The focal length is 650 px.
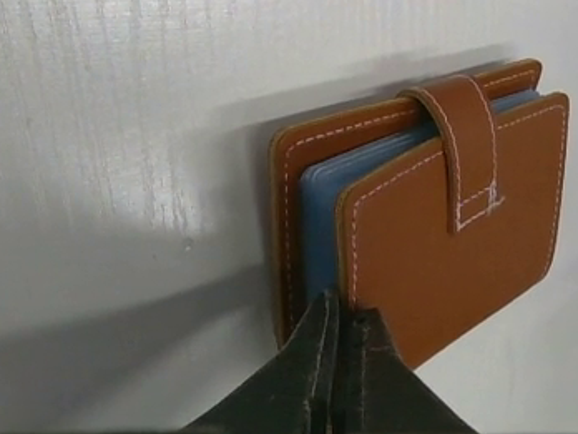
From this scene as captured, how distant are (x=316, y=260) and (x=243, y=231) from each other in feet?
0.061

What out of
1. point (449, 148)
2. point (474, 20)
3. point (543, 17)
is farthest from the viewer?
point (543, 17)

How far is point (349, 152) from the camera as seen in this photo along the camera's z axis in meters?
0.154

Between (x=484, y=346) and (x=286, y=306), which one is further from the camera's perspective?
(x=484, y=346)

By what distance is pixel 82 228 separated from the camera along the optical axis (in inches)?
5.25

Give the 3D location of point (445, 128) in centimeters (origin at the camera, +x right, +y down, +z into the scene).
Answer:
(3.8, -2.1, 15.5)

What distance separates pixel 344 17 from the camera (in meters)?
0.161

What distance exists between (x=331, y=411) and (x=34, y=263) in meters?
0.071

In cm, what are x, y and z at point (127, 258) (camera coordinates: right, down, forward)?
(-3.3, 0.9, 14.0)

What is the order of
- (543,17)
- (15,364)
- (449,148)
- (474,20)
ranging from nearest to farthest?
(15,364)
(449,148)
(474,20)
(543,17)

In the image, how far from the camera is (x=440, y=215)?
15.9 centimetres

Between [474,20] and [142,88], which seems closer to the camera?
[142,88]

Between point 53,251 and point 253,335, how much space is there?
54 mm

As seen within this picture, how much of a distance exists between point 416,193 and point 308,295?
0.119 feet

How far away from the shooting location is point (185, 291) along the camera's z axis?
150 mm

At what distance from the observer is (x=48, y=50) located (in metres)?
0.123

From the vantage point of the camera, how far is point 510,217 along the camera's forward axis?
18.3 centimetres

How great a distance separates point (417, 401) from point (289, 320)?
0.079 m

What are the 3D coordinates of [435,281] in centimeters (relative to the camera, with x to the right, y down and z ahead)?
(3.8, 1.7, 16.5)

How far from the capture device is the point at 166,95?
0.138m

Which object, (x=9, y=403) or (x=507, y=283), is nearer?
(x=9, y=403)

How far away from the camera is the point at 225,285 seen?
15.6cm

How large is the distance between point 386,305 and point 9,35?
0.305 ft
